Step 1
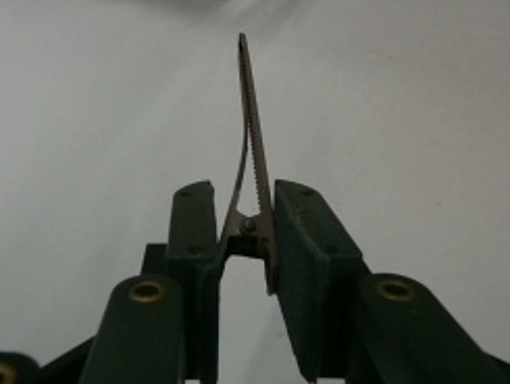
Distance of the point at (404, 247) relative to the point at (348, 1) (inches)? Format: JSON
{"estimate_in": 6.9}
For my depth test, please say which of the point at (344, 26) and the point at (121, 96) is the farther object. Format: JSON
{"estimate": "point at (344, 26)"}
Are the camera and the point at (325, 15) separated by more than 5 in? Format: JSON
{"estimate": true}
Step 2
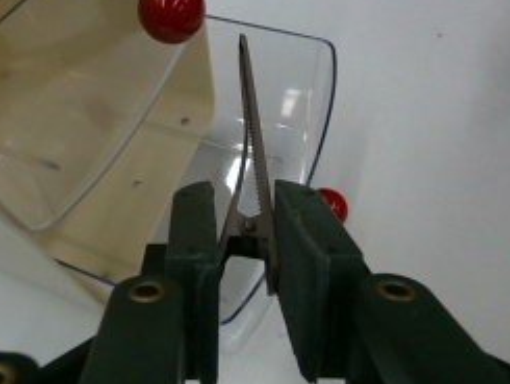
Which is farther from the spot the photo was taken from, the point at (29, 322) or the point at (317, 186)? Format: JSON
{"estimate": "point at (317, 186)"}
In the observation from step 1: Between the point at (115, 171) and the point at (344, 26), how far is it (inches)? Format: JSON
{"estimate_in": 6.5}
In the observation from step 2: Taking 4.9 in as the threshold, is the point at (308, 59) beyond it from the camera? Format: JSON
{"estimate": true}
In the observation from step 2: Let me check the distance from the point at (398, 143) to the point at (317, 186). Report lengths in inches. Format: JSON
{"estimate_in": 2.2}
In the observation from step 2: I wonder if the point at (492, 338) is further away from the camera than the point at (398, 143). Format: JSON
{"estimate": false}
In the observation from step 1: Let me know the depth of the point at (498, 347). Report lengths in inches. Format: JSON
{"estimate_in": 6.9}
